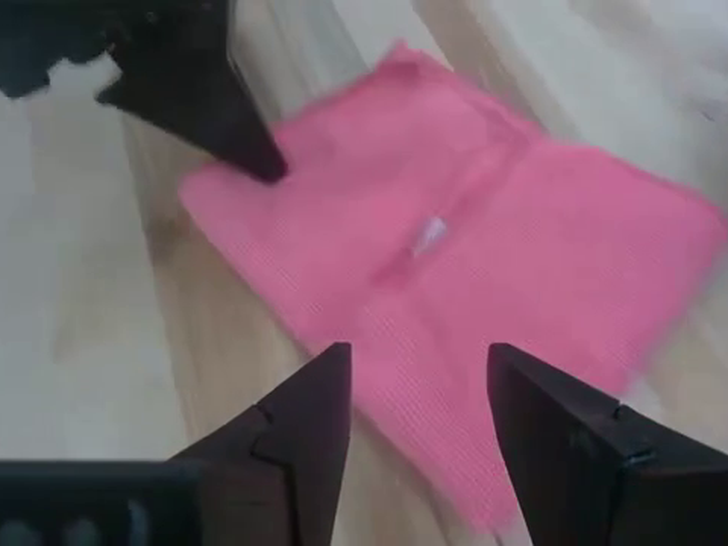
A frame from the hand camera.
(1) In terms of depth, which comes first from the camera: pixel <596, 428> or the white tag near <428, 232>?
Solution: The nearer one is pixel <596, 428>.
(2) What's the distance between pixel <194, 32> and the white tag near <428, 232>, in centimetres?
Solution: Looks like 12.1 centimetres.
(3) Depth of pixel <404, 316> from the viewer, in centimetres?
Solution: Depth: 20.5 centimetres.
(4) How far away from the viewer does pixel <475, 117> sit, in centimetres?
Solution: 25.3 centimetres from the camera.
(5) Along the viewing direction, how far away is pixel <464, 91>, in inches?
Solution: Roughly 10.3 inches.
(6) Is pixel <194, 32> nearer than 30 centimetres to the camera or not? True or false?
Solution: True
